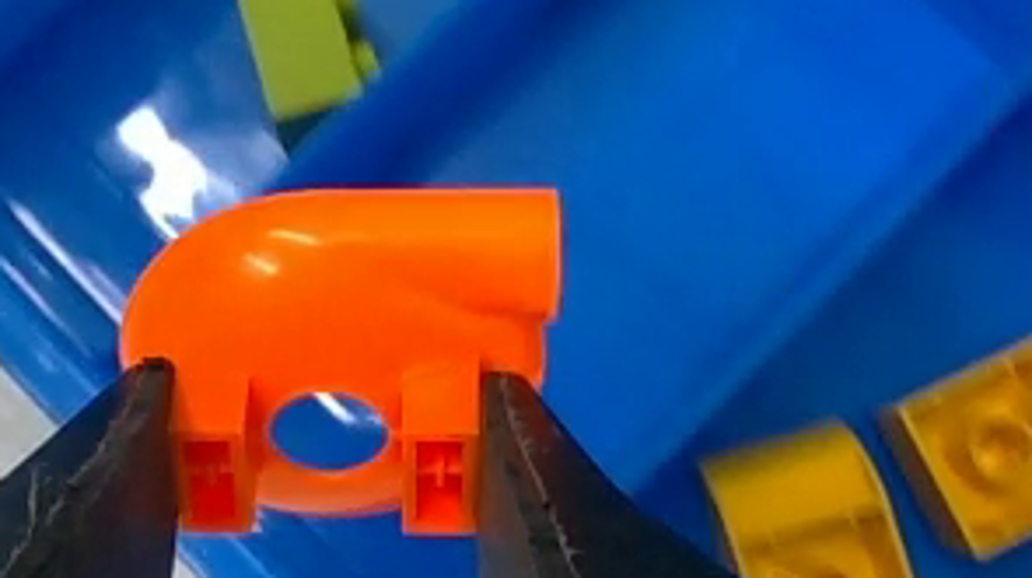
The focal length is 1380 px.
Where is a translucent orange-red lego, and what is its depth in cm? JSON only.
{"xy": [383, 299], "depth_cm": 14.0}
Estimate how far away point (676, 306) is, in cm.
29.7
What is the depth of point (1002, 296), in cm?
29.4
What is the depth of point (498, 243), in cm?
13.8
